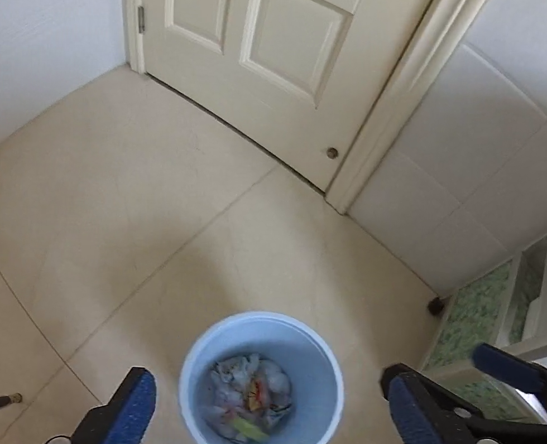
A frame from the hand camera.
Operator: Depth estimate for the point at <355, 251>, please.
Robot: 37.5 in.
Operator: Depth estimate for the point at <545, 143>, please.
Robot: Around 19.0 in.
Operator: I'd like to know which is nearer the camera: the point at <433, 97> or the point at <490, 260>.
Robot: The closer one is the point at <433, 97>.
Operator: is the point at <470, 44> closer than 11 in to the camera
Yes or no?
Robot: no
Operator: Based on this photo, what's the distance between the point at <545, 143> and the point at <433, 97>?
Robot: I'd say 9.1 in.
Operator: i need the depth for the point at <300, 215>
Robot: The depth is 38.4 in.
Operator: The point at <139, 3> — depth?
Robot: Approximately 36.6 in.
